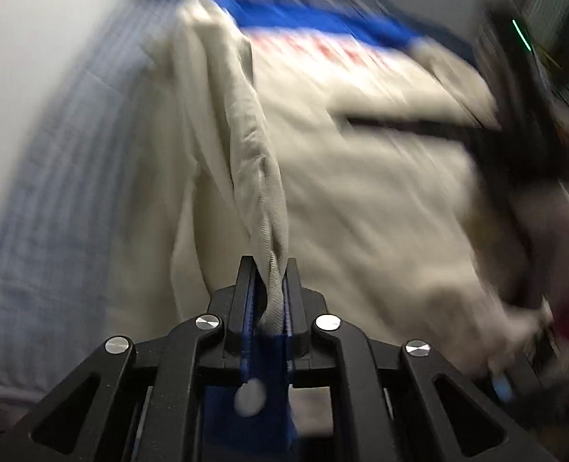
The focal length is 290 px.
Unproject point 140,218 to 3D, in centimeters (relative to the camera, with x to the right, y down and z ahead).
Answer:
(-12.1, -0.8, 22.5)

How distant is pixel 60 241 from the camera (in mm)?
202

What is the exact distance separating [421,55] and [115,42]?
2.019 feet

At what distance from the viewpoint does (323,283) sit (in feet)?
0.776

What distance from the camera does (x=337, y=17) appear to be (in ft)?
1.770

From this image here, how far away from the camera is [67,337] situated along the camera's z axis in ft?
0.554

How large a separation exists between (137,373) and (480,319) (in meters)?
0.296

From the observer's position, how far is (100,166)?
0.247m

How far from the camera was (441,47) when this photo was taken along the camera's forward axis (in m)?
0.559

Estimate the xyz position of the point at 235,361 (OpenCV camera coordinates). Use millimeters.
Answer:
(-12, 34, 68)

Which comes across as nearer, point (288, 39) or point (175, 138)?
point (175, 138)

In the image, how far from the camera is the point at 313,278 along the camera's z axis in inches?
9.35

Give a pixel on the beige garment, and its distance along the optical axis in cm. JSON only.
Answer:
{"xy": [361, 177], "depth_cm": 30.6}

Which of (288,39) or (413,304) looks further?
(288,39)

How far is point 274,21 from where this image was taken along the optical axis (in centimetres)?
48.6

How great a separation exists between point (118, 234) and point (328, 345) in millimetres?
209

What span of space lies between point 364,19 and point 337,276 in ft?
2.071

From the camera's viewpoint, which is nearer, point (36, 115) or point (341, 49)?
point (36, 115)

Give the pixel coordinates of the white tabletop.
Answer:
(6, 82)
